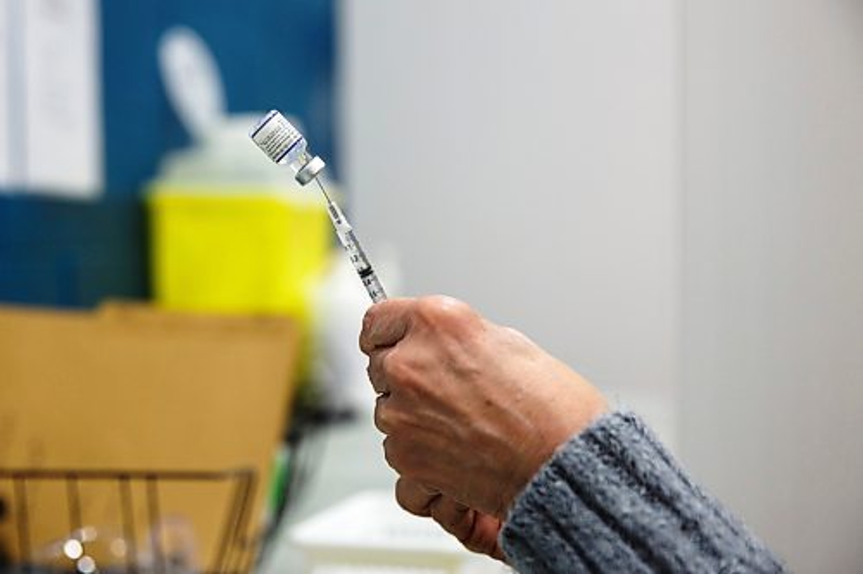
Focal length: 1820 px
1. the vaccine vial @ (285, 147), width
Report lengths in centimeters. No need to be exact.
About 2 cm.
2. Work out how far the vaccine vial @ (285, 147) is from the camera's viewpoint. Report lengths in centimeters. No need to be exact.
About 84 cm.
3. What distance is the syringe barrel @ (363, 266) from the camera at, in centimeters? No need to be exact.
About 85 cm.
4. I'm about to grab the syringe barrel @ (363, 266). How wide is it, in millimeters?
About 7 mm.
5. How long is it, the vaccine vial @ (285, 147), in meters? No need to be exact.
About 0.04 m.
